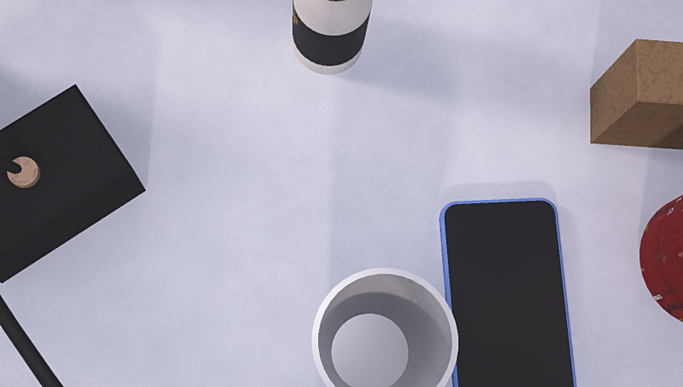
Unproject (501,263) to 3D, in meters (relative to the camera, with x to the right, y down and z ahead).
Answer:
(0.093, 0.040, 0.556)

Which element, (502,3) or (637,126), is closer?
(637,126)

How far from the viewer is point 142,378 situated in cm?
53.8

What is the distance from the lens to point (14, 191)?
0.502 meters

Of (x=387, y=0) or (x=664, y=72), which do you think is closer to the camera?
(x=664, y=72)

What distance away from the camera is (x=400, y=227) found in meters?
0.566

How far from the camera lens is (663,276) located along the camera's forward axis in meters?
0.534

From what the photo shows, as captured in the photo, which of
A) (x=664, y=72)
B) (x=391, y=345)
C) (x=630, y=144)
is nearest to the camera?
(x=664, y=72)

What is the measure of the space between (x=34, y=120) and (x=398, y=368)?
0.791 ft

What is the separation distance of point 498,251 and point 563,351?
0.222ft

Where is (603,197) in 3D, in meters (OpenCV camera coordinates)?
(0.158, 0.003, 0.578)

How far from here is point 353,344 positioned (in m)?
0.545

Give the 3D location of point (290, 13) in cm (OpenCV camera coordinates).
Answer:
(-3.2, -11.1, 59.3)

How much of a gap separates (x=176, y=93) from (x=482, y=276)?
0.694 feet

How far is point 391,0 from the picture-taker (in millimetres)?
599

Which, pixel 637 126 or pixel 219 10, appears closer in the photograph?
pixel 637 126

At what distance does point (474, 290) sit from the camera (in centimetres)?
55.2

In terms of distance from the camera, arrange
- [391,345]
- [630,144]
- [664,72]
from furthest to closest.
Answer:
[630,144] > [391,345] > [664,72]

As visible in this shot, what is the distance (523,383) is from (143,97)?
277 mm

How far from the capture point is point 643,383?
21.80 inches

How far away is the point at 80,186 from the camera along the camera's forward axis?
505mm

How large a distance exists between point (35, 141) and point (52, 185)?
0.086 feet

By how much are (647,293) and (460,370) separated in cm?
12.3
